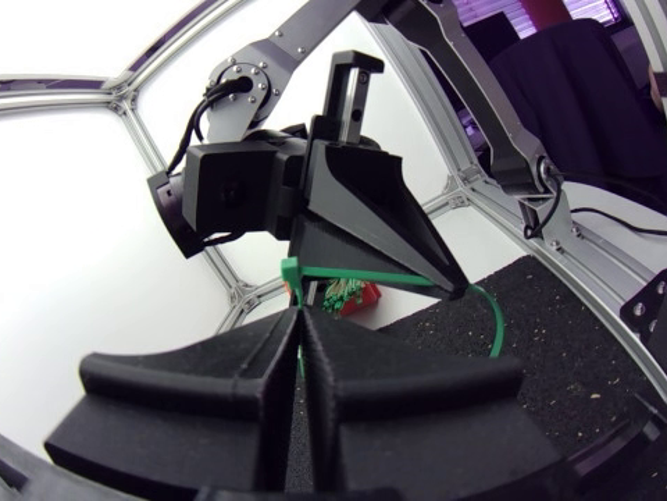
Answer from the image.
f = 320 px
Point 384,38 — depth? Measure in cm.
62.8 centimetres.
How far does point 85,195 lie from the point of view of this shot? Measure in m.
0.541 metres.
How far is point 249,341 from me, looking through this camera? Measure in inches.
2.7 inches.
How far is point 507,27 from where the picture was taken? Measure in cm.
134.7 centimetres.
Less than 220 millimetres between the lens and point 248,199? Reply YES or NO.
YES.
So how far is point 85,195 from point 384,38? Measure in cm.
79.9 centimetres.
